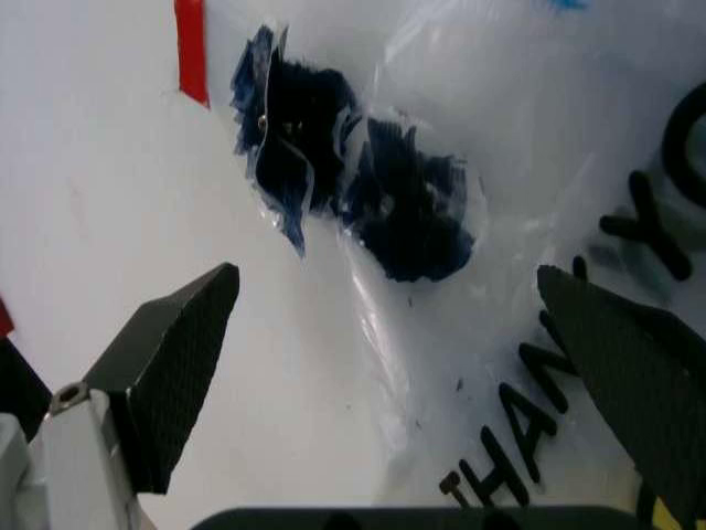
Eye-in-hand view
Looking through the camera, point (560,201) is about 10.6 cm away.
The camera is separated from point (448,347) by 14.8 cm.
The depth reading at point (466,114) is 11.6 cm.
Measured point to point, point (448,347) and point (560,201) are 6.2 cm apart.
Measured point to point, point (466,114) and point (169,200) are 23.1 cm apart.
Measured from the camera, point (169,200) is 26.9 cm away.
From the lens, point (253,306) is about 25.7 cm away.
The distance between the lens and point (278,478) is 33.4 cm.
